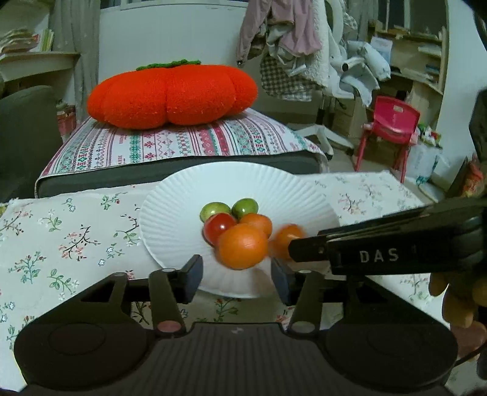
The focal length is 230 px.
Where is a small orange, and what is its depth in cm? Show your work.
Position in the image: (242, 245)
Edges: (218, 246), (267, 246)
Span in pixels = 267 − 218 = 49 px
Actual span ≈ 4.5 cm
Distance = focal length × actual span / span in pixels = 230 × 4.5 / 49 = 21.1 cm
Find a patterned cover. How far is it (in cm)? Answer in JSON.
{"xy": [97, 146], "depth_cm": 32.8}
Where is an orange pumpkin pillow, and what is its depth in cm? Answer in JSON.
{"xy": [186, 94], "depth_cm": 33.0}
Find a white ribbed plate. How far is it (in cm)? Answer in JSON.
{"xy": [171, 226], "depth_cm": 23.2}
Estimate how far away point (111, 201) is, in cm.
28.4
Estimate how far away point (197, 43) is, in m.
1.431
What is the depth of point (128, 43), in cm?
127.2
